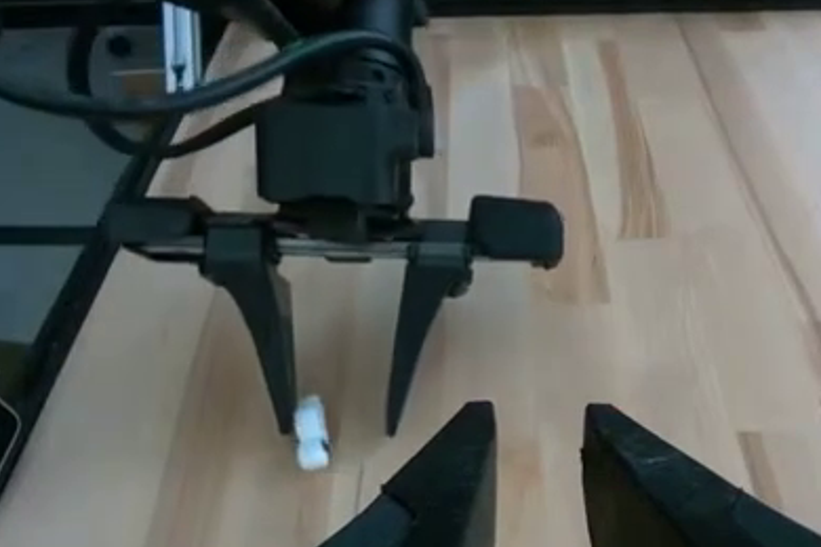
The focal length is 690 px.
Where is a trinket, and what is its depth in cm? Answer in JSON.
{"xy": [310, 434], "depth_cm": 29.3}
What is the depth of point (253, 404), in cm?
31.7
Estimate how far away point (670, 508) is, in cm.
7.2
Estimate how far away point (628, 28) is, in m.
0.556
